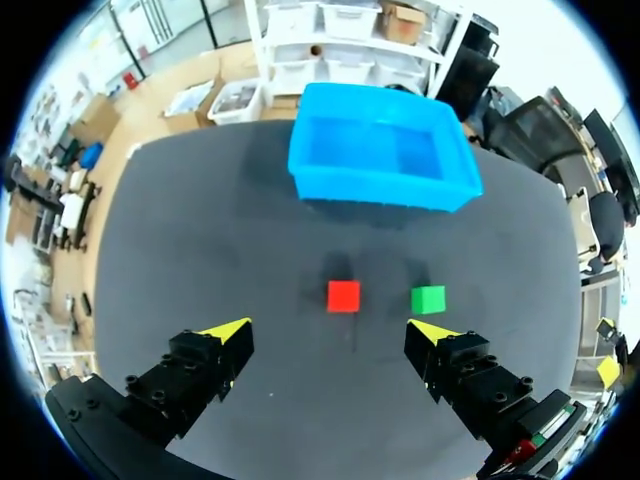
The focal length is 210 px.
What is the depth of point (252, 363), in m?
0.21
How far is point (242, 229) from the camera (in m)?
0.25
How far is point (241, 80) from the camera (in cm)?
111.1
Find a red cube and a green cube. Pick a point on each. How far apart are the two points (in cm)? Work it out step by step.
Red cube: pixel (344, 295), depth ≈ 20.5 cm
Green cube: pixel (429, 299), depth ≈ 20.7 cm
Offset in the image plane ≈ 9.5 cm
Depth offset = 20.7 - 20.5 = 0.2 cm
Distance = √(offset in the image plane² + depth offset²) = √(9.5² + 0.2²) = 9.5 cm
